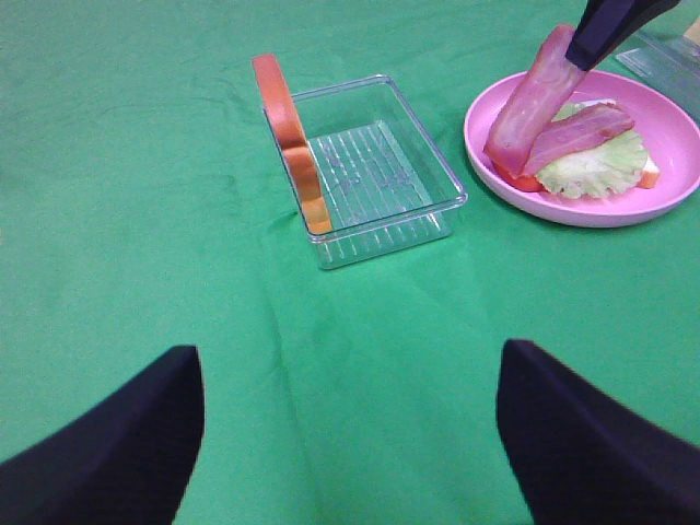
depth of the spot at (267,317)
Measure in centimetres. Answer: Estimated at 42.0 centimetres.
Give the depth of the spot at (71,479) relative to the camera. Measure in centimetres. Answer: I'd say 6.9 centimetres.
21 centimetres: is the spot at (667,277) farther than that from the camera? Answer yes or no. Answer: Yes.
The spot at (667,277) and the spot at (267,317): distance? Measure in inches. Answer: Best guess: 12.4 inches.
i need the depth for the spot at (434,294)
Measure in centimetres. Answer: The camera is 42.7 centimetres from the spot at (434,294).
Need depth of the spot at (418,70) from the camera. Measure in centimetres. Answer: Roughly 63.3 centimetres.
